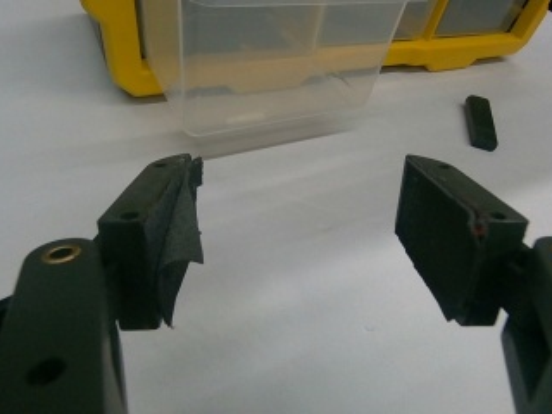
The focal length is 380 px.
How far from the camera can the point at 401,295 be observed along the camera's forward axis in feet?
0.559

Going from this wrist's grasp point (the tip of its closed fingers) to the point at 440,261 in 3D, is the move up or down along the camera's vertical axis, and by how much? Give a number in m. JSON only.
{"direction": "down", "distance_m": 0.018}

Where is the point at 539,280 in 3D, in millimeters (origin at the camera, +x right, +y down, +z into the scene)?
(49, 14, 68)

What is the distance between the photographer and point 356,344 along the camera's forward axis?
0.151 m

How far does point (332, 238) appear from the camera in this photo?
0.614ft

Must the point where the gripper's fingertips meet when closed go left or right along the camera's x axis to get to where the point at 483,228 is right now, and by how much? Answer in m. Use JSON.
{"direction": "right", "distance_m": 0.037}

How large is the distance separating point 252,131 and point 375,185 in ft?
0.271

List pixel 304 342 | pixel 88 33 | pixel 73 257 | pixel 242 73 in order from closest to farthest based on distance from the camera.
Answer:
pixel 73 257 → pixel 304 342 → pixel 242 73 → pixel 88 33

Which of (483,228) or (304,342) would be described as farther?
(304,342)

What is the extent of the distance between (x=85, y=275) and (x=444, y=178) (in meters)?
0.084

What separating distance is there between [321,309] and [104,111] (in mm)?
174

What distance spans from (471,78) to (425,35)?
66mm

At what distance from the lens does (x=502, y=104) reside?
12.63 inches

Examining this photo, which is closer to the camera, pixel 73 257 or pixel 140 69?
pixel 73 257

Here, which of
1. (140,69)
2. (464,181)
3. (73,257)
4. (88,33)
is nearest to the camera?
(73,257)

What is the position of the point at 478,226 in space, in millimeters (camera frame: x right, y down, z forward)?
(42, 4, 77)

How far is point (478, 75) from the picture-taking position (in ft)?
1.158

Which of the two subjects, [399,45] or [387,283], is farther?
[399,45]

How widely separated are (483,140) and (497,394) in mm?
178

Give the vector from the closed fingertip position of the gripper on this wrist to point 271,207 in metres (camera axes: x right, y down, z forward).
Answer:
(-0.008, 0.005, 0.087)

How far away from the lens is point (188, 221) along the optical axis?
9.9 cm

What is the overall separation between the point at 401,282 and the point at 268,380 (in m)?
0.079

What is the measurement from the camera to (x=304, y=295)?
0.533ft

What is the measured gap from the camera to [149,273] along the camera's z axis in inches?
3.10

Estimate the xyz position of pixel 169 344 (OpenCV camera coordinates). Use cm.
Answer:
(-4.0, 5.1, 14.0)

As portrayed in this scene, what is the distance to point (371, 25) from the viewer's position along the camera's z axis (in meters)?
0.188

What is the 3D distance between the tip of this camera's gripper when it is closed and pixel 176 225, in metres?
0.035
